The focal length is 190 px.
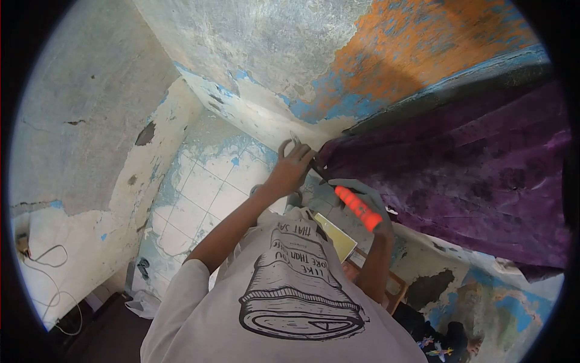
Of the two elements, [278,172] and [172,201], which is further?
[172,201]

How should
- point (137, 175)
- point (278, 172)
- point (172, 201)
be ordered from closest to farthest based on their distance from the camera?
point (278, 172), point (137, 175), point (172, 201)

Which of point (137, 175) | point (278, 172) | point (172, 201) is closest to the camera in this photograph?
point (278, 172)

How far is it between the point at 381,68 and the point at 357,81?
0.070 metres

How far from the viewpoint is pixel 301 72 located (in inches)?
14.64

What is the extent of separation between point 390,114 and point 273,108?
47.3cm

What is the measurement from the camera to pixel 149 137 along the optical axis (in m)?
0.852

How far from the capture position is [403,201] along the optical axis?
65.2cm

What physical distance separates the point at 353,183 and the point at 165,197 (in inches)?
61.45

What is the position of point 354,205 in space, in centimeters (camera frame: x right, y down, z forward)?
(10.8, 3.1, 31.8)

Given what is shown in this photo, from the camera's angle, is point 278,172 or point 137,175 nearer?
point 278,172

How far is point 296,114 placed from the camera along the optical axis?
604 mm

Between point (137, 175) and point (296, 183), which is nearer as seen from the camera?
point (296, 183)

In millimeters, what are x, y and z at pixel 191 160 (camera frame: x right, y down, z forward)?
(-848, -226, 1371)

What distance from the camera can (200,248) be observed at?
0.354 meters

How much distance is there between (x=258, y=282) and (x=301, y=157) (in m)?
0.292

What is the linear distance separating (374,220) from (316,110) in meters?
0.365

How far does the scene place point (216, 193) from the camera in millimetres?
1426

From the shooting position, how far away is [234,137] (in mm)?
1423

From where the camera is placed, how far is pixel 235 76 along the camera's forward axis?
1.790 ft

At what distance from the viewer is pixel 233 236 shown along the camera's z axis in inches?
15.70

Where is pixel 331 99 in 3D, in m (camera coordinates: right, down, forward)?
(0.092, -0.215, 0.413)

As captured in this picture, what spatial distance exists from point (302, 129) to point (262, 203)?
0.406 m
